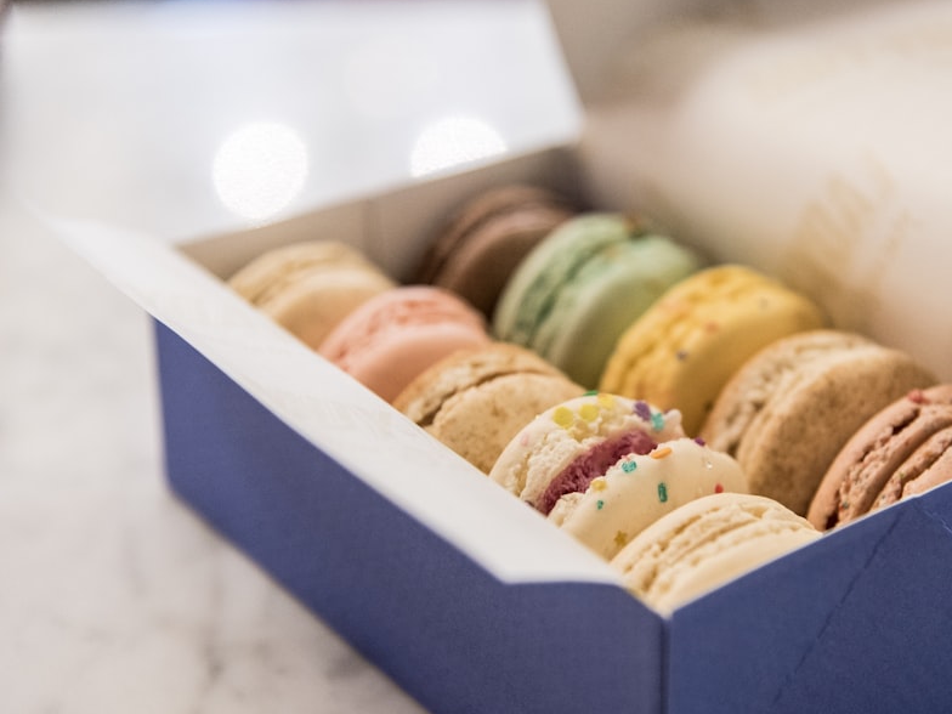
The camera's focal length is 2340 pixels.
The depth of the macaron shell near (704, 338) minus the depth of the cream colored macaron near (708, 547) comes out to 8 cm.
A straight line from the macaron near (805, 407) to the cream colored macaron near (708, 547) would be 7 cm long.
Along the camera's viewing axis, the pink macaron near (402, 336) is 50 cm out.
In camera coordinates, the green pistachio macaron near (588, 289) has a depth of 53 cm.
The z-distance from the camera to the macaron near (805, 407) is 48 cm.
